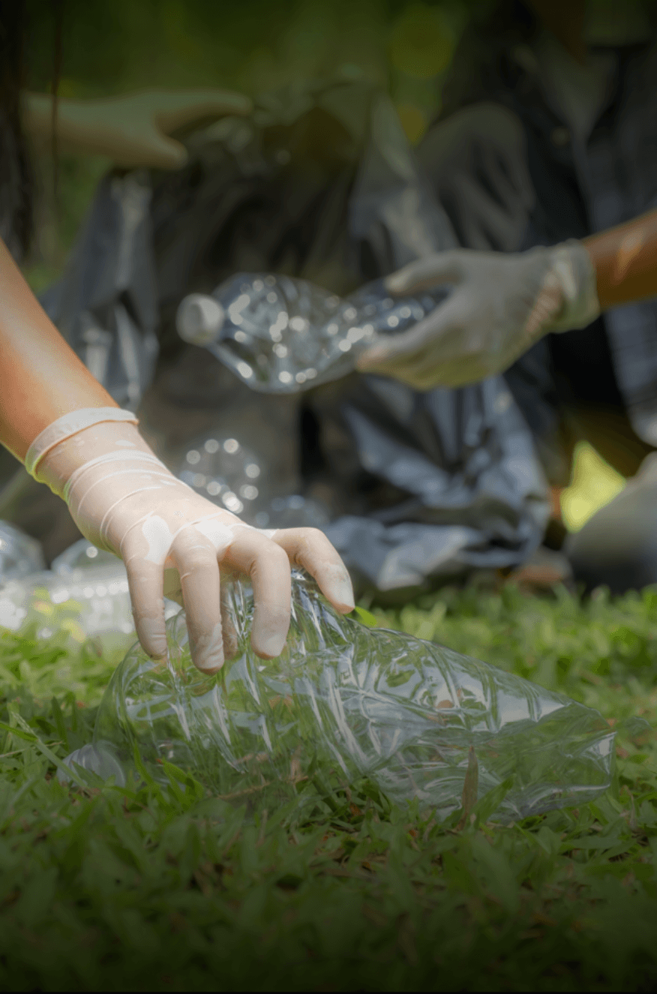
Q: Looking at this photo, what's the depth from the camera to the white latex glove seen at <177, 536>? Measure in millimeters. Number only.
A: 494
